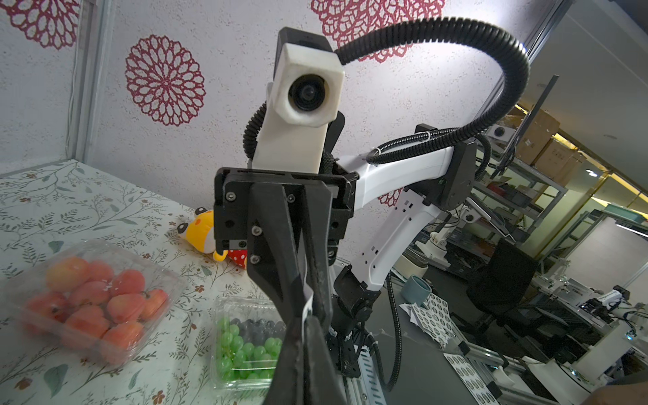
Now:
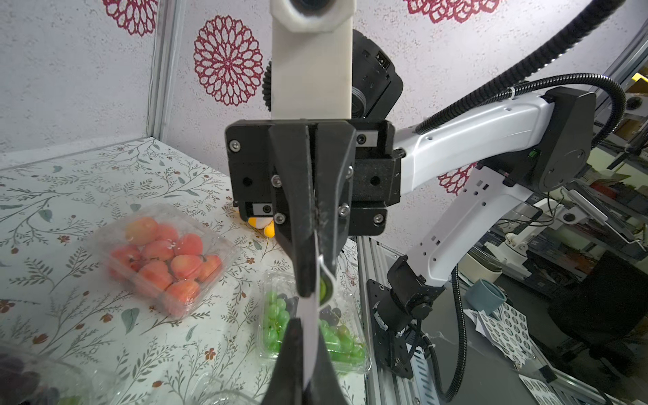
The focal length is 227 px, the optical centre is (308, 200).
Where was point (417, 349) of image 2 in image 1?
[363, 349]
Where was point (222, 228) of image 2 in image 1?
[166, 258]
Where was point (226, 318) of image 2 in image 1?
[176, 355]
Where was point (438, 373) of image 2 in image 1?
[381, 367]
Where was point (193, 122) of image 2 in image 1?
[125, 142]
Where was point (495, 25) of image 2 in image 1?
[406, 67]
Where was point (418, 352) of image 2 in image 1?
[364, 351]
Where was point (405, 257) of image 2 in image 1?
[350, 267]
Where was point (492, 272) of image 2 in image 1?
[421, 268]
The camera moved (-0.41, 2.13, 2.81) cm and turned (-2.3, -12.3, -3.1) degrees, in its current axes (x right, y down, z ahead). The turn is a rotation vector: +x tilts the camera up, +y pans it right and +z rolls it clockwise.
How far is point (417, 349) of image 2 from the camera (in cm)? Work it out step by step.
Match in image 1: (363, 349)
Lens distortion: small, but non-square pixels can throw off triangulation
Depth by eye ≈ 44.9 cm
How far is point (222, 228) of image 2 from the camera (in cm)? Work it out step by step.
Match in image 1: (166, 258)
Lens distortion: small
With the camera's turn undone = (166, 258) rotated by (2.3, 12.3, 3.1) degrees = (225, 237)
Shift in y = 237 − 228 = 9 px, too small to triangulate
Depth by eye ≈ 50.5 cm
